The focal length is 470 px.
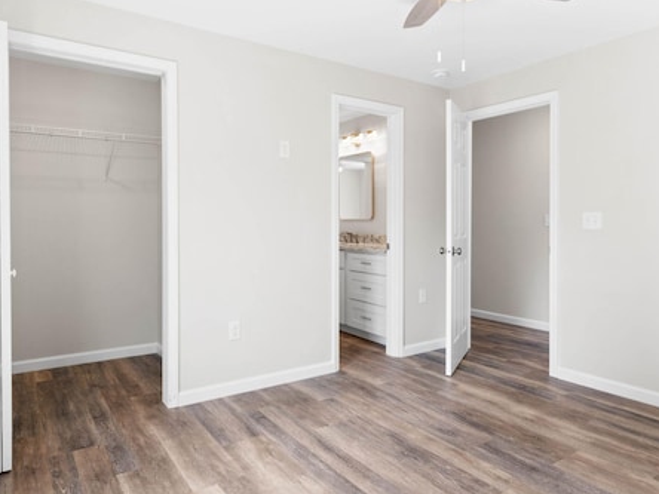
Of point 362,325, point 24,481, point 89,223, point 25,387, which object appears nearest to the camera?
point 24,481

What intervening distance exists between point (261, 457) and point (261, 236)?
4.70ft

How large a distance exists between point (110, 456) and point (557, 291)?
3.18 metres

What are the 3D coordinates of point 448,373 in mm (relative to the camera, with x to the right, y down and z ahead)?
(881, 932, 3620)

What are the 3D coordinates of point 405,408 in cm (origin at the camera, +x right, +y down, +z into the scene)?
(47, 100, 302)

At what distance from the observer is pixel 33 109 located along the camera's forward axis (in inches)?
135

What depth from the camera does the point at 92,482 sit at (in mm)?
2080

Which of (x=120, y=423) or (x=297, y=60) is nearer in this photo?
(x=120, y=423)

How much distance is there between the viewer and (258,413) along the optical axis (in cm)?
291

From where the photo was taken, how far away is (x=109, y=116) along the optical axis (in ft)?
12.4

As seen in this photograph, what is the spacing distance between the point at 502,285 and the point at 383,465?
362 centimetres

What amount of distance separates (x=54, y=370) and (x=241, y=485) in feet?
7.52

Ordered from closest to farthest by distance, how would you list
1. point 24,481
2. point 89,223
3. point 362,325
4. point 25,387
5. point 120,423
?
1. point 24,481
2. point 120,423
3. point 25,387
4. point 89,223
5. point 362,325

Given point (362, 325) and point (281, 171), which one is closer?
point (281, 171)

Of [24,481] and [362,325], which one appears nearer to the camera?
[24,481]

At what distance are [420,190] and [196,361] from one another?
237 centimetres

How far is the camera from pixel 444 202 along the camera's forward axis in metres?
4.33

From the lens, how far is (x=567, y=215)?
140 inches

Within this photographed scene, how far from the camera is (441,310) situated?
4.40 m

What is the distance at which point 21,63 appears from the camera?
11.1 feet

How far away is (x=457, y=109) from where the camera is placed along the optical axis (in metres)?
3.85

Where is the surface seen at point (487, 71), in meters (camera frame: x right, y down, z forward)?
(1.29, -1.45, 3.85)

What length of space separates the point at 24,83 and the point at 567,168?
4148 mm
